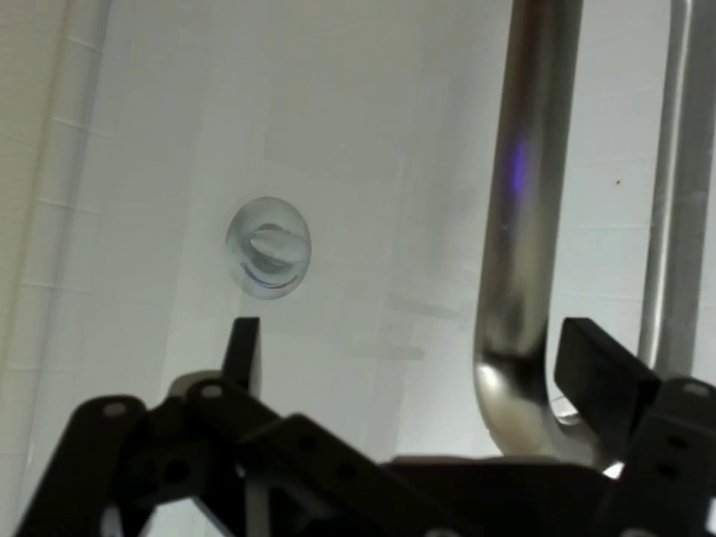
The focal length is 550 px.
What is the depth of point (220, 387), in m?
0.12
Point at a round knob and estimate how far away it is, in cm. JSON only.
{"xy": [269, 247], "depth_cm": 90.5}
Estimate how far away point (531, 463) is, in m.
0.10
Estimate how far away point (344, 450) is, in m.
0.09
